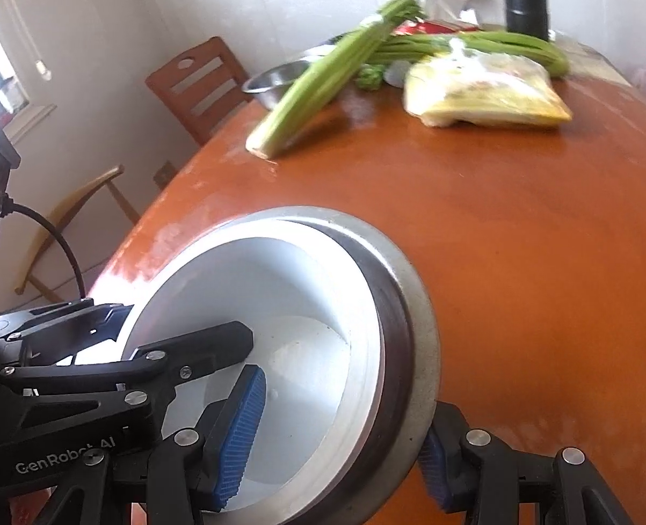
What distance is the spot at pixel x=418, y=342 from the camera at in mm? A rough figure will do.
91 mm
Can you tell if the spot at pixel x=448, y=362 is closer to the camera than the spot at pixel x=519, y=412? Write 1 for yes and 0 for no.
0
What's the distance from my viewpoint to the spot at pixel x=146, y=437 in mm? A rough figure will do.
75 mm
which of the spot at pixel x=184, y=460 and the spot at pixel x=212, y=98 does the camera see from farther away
The spot at pixel x=212, y=98
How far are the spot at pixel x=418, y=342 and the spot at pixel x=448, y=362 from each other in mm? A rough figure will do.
124 mm
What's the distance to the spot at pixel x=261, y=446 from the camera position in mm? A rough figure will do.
120 mm
